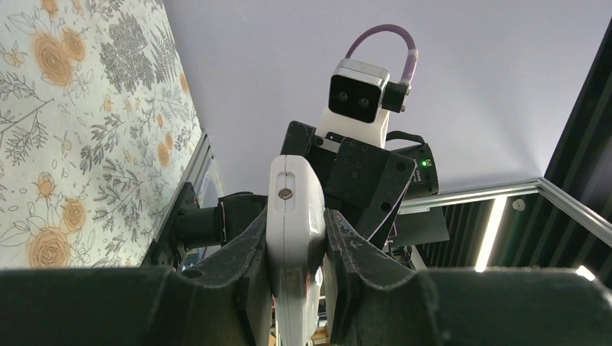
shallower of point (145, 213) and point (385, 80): Point (385, 80).
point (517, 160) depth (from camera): 87.8 cm.
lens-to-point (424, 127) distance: 79.7 cm.
